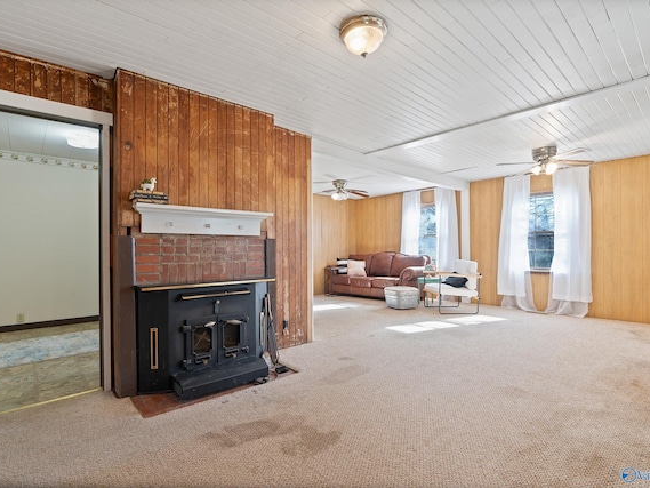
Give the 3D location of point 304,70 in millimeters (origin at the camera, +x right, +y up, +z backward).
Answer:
(-165, 1356, -2699)

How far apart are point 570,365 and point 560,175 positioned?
3.85m

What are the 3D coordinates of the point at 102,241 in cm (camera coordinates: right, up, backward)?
(-180, 2, -272)

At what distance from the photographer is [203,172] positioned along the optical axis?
3.07 meters

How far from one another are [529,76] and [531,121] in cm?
115

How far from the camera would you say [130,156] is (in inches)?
105

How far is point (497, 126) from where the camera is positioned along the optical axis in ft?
13.0

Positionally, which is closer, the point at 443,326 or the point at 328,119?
the point at 328,119

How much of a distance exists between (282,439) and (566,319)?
533 cm

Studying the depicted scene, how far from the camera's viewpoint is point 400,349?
3845 millimetres

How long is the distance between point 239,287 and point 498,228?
5.63m

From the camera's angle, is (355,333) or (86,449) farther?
(355,333)

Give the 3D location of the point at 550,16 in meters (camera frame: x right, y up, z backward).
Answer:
(1.35, 1.37, -2.13)

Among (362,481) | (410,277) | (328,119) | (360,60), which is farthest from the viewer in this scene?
(410,277)

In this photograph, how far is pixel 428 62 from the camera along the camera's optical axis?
2.62 m

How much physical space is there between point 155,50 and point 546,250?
6605mm

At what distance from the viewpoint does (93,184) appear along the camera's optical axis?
5278 mm

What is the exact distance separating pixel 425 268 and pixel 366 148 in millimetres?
3187

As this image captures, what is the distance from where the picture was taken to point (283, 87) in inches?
117

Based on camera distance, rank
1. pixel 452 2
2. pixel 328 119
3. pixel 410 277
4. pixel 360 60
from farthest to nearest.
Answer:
pixel 410 277
pixel 328 119
pixel 360 60
pixel 452 2

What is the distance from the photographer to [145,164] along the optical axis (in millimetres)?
2736

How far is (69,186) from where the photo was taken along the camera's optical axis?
510cm

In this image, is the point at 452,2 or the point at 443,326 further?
the point at 443,326
